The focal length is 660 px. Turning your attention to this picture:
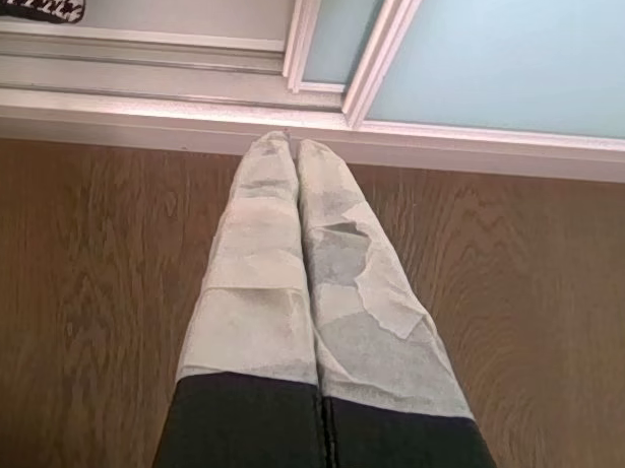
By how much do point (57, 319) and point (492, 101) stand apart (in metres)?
0.514

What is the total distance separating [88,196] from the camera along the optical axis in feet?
2.433

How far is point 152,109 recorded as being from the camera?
706 mm

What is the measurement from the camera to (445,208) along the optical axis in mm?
810

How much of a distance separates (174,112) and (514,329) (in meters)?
0.456

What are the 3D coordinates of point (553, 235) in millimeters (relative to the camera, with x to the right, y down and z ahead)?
(284, -1, 825)

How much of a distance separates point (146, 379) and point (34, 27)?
16.33 inches

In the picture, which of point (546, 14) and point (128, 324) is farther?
point (128, 324)

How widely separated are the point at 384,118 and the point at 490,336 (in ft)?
0.900

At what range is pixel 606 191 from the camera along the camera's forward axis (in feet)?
2.793

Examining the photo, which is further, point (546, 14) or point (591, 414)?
point (591, 414)

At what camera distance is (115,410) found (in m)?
0.683

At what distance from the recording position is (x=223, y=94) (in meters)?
0.724

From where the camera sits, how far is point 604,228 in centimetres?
83.9

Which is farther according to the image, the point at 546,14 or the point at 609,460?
the point at 609,460

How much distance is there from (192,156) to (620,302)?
0.530m

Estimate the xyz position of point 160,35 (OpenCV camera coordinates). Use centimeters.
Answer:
(-17.4, -22.8, 72.4)

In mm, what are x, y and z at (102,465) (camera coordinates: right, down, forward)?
(-217, 238, 667)

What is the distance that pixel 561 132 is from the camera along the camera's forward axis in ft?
2.509

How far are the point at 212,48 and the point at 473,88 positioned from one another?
0.948ft

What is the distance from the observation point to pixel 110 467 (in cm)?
66.8
